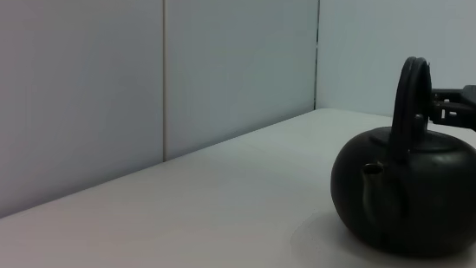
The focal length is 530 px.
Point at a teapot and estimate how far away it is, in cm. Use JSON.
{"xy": [412, 203], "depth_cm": 39.6}
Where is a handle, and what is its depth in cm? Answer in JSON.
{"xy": [410, 97], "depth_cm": 41.1}
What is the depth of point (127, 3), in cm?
58.1
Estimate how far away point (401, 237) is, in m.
0.41
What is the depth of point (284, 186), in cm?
58.0
